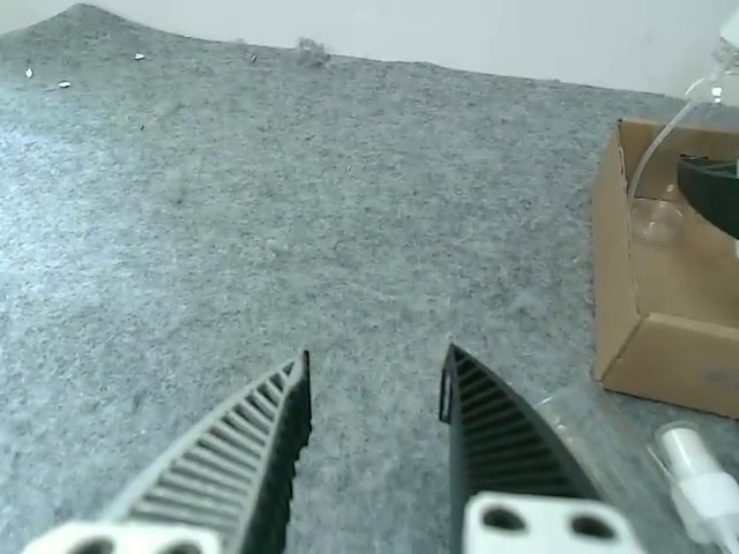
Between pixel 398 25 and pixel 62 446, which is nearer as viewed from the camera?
pixel 62 446

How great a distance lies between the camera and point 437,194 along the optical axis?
1.124 feet

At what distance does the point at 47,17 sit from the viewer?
1.685 feet

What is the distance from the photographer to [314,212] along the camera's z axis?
1.055 feet

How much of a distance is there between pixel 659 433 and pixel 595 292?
0.084 metres

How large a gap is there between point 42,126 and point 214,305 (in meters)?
0.239

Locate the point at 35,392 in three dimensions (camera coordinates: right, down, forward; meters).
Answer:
(-0.155, 0.052, 0.243)

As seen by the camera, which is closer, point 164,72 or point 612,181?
point 612,181

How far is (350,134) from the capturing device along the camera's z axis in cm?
38.4

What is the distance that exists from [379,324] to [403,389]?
0.122 feet

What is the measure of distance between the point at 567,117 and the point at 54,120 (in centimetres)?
39.3

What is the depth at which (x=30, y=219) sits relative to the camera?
1.057 feet

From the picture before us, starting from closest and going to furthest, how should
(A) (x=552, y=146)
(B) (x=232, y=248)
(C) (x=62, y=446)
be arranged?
1. (C) (x=62, y=446)
2. (B) (x=232, y=248)
3. (A) (x=552, y=146)

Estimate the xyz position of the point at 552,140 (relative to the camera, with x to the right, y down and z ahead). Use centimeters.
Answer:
(13.8, -10.5, 39.0)

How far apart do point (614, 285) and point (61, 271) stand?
0.296 m

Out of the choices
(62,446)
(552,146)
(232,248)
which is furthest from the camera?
(552,146)

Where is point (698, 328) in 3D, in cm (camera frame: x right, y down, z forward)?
(13.2, 1.9, 20.9)

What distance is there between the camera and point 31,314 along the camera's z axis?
0.267 m

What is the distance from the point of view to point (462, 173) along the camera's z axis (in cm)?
35.9

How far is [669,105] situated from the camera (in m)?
0.415

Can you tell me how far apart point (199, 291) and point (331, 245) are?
0.257ft

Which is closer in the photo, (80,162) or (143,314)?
(143,314)

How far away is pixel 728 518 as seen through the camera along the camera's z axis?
0.196 meters
